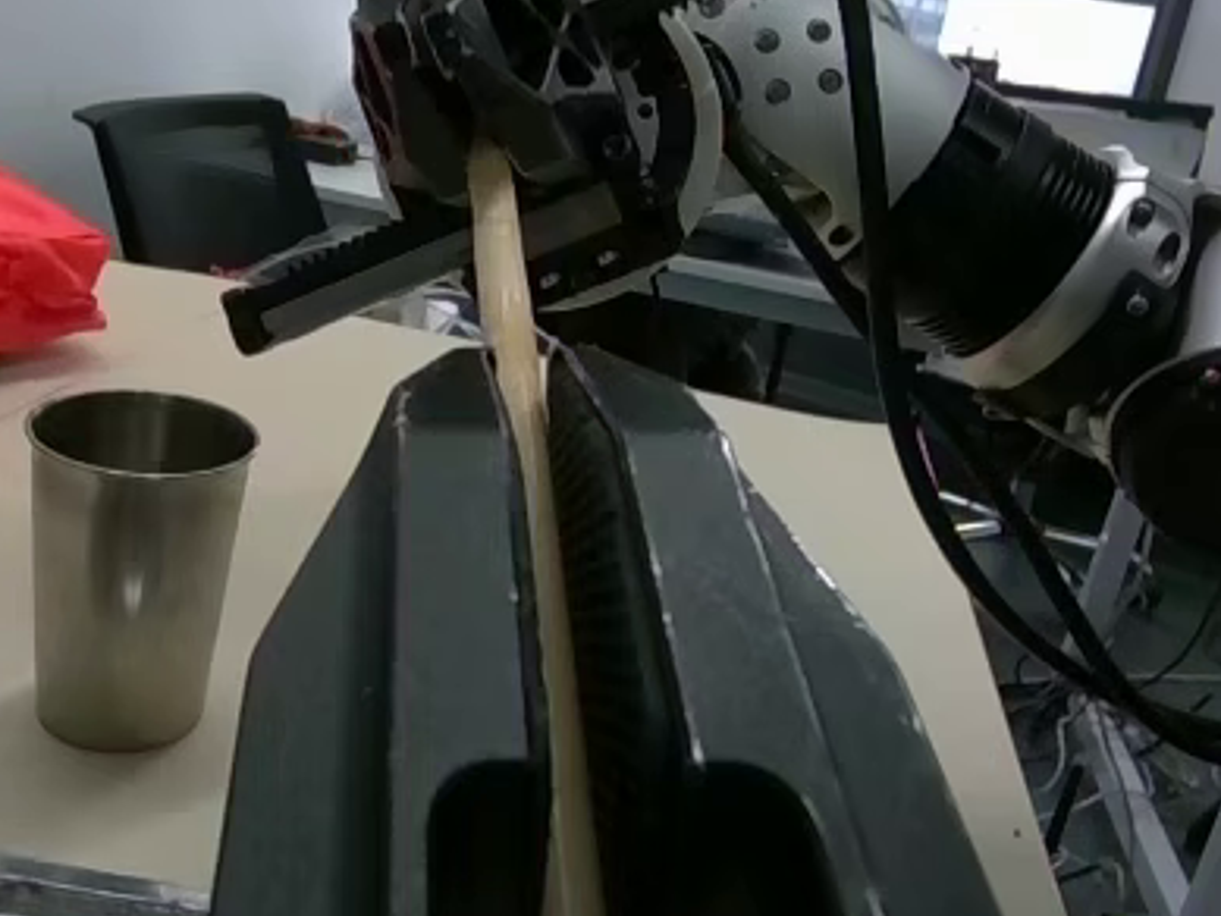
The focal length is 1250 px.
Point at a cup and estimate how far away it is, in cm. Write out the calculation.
Location: (145, 654)
Edge pixels: (141, 393), (141, 748)
Size in pixels = 748 − 393 = 355 px
Physical size ≈ 10.1 cm
Depth = focal length × physical size ÷ size in pixels = 1250 × 10.1 ÷ 355 = 35.6 cm
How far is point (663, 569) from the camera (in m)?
0.066
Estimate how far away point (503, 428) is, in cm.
7.9
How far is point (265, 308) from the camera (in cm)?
19.9
